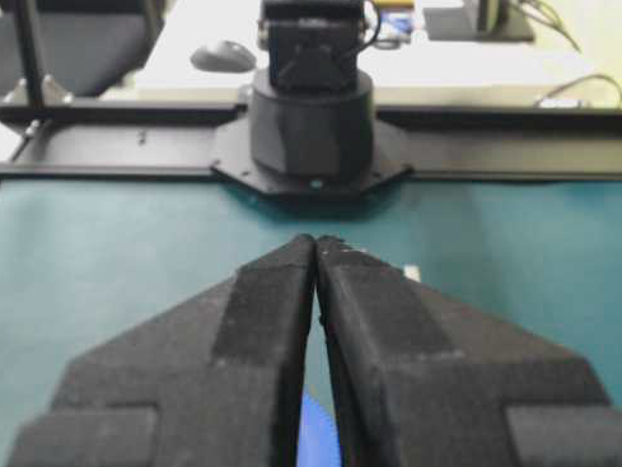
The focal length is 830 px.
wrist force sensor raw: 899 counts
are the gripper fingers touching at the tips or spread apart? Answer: Tips together or nearly so
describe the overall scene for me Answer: The wrist camera looks past two dark gripper fingers at a teal work surface, with a bright blue object partly hidden behind them. Across the table is a black robot base mounted by a dark metal rail. Behind that is a pale desk with a computer mouse and some cables.
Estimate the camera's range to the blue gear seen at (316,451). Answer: about 48.0 cm
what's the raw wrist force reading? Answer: 899 counts
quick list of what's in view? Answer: Two dark gripper fingers, a blue object with a ridged edge, a teal table surface, a black robot base, a metal rail, a computer mouse and some cables.
